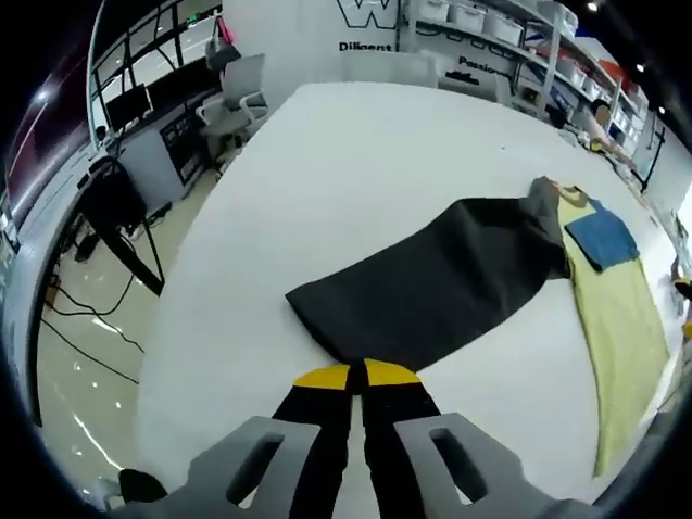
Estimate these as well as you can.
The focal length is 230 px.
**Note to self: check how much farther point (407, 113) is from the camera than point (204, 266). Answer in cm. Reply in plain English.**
From the camera, point (407, 113) is more distant than point (204, 266) by 23.7 cm.

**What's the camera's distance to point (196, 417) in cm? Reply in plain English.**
The photo places point (196, 417) at a depth of 10.8 cm.

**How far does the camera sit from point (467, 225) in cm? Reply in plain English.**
Looking through the camera, point (467, 225) is about 18.4 cm away.

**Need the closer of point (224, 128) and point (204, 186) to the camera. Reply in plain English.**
Of point (224, 128) and point (204, 186), the camera is closer to point (224, 128).

